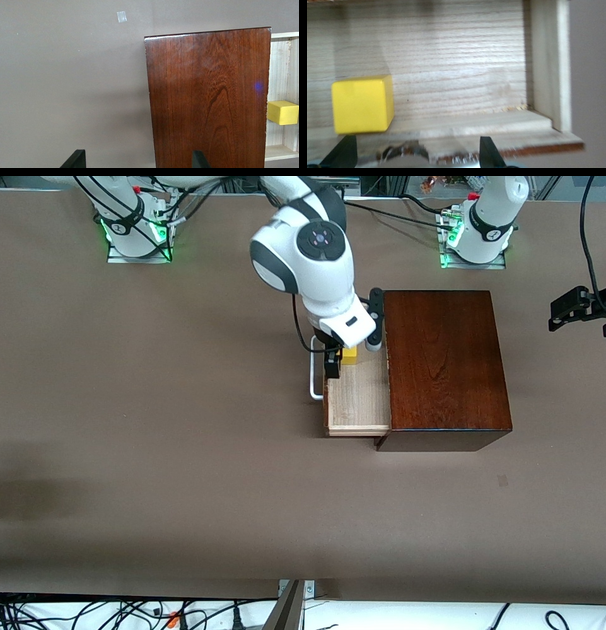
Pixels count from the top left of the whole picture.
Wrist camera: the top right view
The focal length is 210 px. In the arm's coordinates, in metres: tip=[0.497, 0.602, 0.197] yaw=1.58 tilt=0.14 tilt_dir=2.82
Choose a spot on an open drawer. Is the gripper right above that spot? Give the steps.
Open drawer: pixel (438, 70)
Where the gripper would land: (420, 121)
Gap right in the image ≈ 0.020 m
Gap up in the image ≈ 0.054 m
Image right, in the arm's axes = (cos(yaw), sin(yaw)) = (cos(1.58), sin(1.58)) = (-0.009, 1.000)
Image up, in the arm's axes = (-sin(yaw), cos(yaw)) = (-1.000, -0.009)
Move = gap right × image right + gap up × image up = 0.020 × (-0.009, 1.000) + 0.054 × (-1.000, -0.009) = (-0.054, 0.020) m
Goal = tip + move = (0.497, 0.602) + (-0.054, 0.020) = (0.443, 0.622) m
Length of the move = √((-0.054)² + 0.020²) = 0.058 m
Lined up (within 0.02 m)? 0.058 ≥ 0.02, so no
